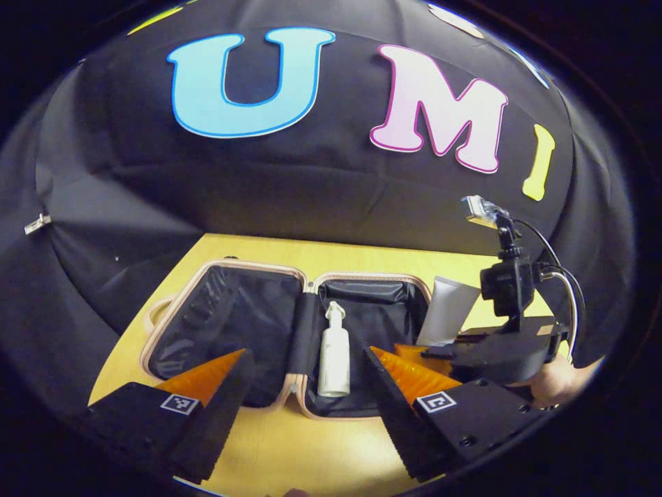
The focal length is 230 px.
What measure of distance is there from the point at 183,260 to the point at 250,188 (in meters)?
0.303

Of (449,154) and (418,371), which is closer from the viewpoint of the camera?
(418,371)

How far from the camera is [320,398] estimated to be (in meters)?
0.252

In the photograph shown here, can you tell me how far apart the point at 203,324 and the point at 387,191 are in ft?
1.552

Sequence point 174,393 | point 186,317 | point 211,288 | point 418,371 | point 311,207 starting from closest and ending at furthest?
1. point 174,393
2. point 418,371
3. point 186,317
4. point 211,288
5. point 311,207

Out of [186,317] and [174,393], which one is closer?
[174,393]

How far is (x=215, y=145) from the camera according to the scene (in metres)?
0.366

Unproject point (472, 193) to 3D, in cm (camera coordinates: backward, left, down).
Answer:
(-46.2, -35.6, -15.5)

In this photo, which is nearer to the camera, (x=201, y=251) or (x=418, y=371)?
(x=418, y=371)

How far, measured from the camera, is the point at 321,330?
1.164 feet

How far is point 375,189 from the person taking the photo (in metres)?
0.471

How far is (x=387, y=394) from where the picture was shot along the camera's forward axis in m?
0.087

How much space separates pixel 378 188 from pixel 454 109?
280 mm

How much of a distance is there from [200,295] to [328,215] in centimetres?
35.3

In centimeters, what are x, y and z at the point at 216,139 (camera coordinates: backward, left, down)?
(-35.5, 22.3, -25.0)

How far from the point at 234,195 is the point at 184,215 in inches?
7.35

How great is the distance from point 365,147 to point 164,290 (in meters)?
0.573

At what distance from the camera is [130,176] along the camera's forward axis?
1.203 feet

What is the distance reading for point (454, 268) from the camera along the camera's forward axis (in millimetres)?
595

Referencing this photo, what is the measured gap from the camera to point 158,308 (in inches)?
13.14

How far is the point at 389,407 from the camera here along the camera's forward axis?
79 mm

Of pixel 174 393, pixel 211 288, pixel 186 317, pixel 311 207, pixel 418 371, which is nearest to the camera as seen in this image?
pixel 174 393

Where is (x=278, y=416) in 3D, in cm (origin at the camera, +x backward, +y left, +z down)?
(-22.1, 6.6, 26.7)
